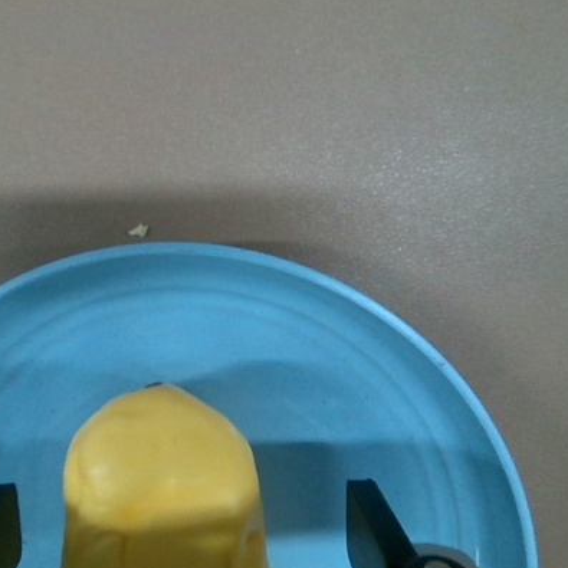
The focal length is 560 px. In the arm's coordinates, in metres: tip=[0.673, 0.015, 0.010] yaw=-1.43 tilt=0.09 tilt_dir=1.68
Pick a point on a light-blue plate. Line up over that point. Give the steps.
Light-blue plate: at (337, 391)
Spot straight below the gripper: (184, 495)
Gap right in the image ≈ 0.045 m
Gap up in the image ≈ 0.030 m
Image right, in the arm's axes = (cos(yaw), sin(yaw)) = (cos(-1.43), sin(-1.43)) = (0.140, -0.990)
Image up, in the arm's axes = (-sin(yaw), cos(yaw)) = (0.990, 0.140)
Move = gap right · image right + gap up · image up = 0.045 · (0.140, -0.990) + 0.030 · (0.990, 0.140) = (0.036, -0.040) m
Target = tip + move = (0.673, 0.015) + (0.036, -0.040) = (0.709, -0.025) m
Length of the move = √(0.036² + (-0.040)²) = 0.054 m
Already lined up (within 0.02 m)? 0.054 ≥ 0.02, so no
